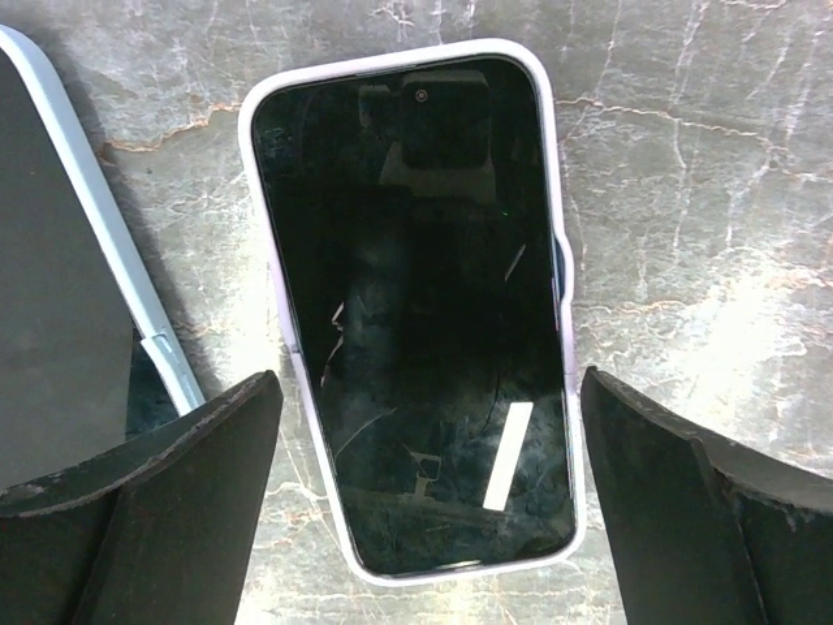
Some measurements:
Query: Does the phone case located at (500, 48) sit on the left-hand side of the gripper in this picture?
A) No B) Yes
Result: A)
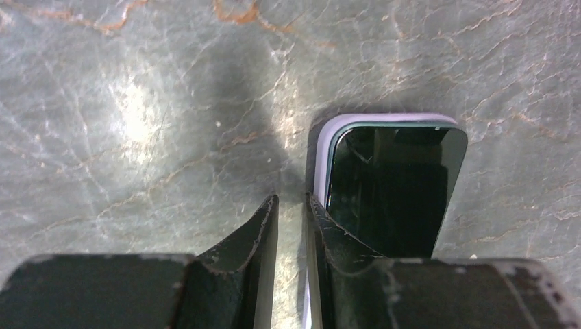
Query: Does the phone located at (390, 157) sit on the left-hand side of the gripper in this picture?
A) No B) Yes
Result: A)
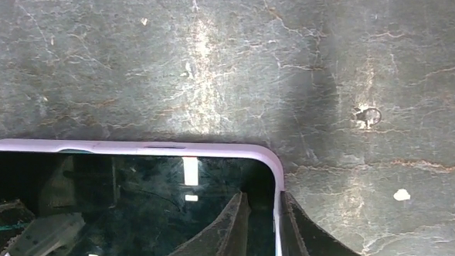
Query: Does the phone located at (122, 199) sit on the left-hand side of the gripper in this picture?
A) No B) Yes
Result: B)
